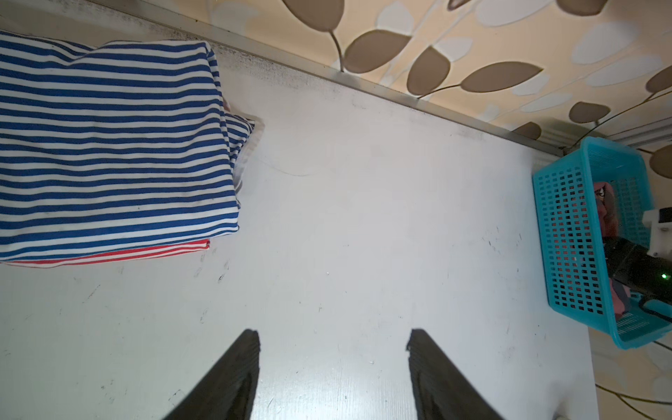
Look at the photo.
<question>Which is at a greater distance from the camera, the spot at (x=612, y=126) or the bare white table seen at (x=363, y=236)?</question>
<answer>The spot at (x=612, y=126)</answer>
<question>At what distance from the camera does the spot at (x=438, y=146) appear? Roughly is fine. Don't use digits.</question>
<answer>Forty-three centimetres</answer>
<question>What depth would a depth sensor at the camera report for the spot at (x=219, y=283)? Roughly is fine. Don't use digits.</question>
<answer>Twenty-seven centimetres</answer>
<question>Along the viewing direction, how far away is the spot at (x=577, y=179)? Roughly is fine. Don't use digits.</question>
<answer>Forty-four centimetres</answer>
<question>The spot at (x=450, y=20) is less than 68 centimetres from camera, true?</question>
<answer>Yes</answer>
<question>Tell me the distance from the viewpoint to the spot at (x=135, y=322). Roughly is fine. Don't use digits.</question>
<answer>Twenty-four centimetres</answer>
